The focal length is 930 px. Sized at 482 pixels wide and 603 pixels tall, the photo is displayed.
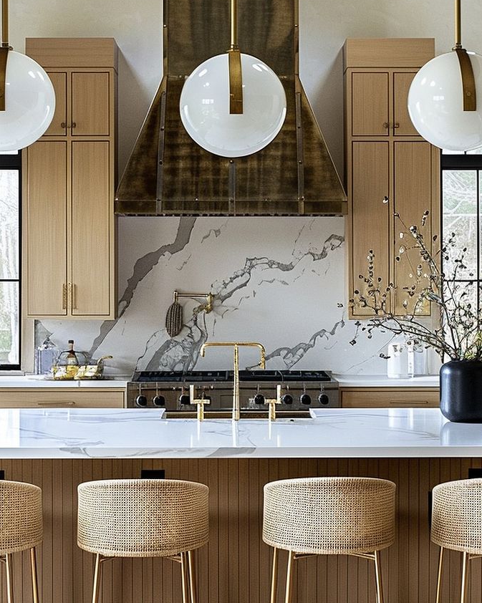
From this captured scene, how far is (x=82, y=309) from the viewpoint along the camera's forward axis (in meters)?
5.40

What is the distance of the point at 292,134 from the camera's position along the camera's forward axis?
515 centimetres

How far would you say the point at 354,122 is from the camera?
545 centimetres

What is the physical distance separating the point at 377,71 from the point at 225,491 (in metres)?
2.94

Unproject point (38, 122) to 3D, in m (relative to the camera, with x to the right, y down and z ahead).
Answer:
(-0.60, -0.53, 2.75)

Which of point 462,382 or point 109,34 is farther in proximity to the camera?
point 109,34

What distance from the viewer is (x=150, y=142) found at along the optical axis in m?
5.11

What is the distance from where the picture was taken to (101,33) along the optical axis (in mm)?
5780

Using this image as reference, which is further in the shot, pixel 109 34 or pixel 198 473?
pixel 109 34

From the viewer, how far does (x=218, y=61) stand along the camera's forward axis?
8.52 feet

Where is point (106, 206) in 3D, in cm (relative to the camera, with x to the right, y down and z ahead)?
(-78, -55, 538)

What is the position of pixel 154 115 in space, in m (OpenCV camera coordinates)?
(-0.48, -1.02, 5.11)

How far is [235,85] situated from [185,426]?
1.50 m

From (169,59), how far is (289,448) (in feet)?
8.85

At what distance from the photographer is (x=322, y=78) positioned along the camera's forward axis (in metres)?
5.79

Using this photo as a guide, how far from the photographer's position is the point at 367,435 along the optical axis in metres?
3.34

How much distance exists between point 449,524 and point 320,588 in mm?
642

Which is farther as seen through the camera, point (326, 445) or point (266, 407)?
point (266, 407)

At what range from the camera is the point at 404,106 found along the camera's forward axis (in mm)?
5478

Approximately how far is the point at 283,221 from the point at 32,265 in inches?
61.5

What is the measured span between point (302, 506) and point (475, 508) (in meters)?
0.58
